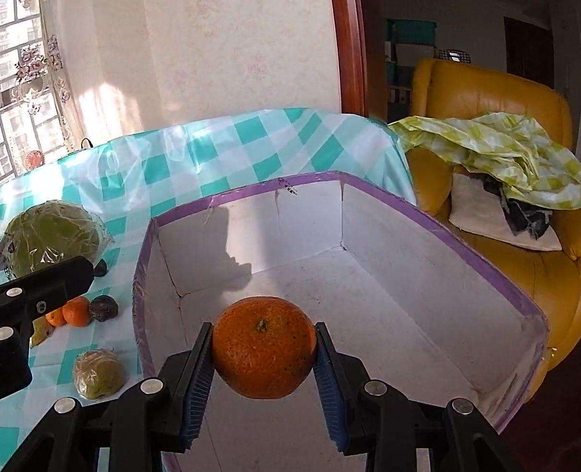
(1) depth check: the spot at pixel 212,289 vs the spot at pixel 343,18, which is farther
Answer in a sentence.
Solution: Between the spot at pixel 212,289 and the spot at pixel 343,18, the one lying at greater depth is the spot at pixel 343,18.
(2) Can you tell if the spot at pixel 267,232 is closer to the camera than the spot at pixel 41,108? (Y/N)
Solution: Y
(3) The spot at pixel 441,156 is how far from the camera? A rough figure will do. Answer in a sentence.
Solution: The camera's distance to the spot at pixel 441,156 comes out to 105 cm.
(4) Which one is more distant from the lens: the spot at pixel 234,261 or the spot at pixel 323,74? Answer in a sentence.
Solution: As for the spot at pixel 234,261 and the spot at pixel 323,74, the farther away is the spot at pixel 323,74.
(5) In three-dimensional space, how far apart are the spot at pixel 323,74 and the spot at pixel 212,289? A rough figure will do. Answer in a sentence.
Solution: As the crow flies, the spot at pixel 323,74 to the spot at pixel 212,289 is 65 cm.
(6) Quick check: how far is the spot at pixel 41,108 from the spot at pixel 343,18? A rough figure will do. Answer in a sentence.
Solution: The segment joining the spot at pixel 41,108 and the spot at pixel 343,18 has a length of 131 cm.
